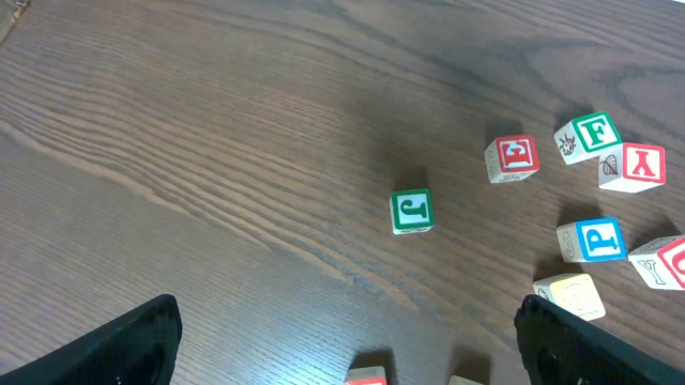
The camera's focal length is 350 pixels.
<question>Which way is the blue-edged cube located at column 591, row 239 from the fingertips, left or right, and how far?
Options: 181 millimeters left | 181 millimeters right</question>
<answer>181 millimeters right</answer>
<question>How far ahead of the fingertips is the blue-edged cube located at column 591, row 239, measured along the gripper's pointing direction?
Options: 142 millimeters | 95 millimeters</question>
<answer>142 millimeters</answer>
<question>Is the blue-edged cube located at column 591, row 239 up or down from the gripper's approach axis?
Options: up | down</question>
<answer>down</answer>
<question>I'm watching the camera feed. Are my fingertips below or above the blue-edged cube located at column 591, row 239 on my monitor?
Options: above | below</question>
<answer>below</answer>
